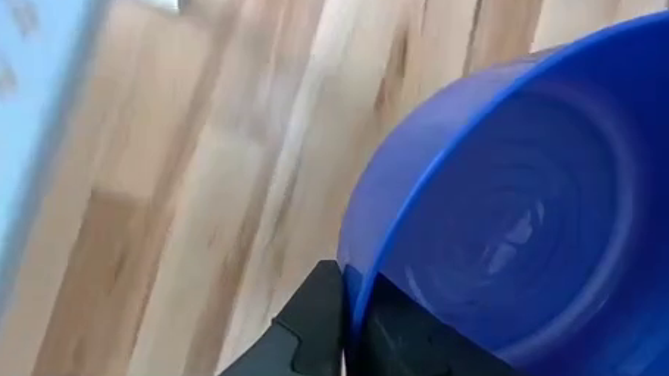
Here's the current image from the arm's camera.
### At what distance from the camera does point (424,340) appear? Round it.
7 centimetres

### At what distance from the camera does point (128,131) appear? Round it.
24 centimetres

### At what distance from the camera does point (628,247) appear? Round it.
15 centimetres

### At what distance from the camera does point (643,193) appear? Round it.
14 centimetres

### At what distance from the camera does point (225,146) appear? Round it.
26 centimetres

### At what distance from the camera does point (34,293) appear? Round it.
23 centimetres

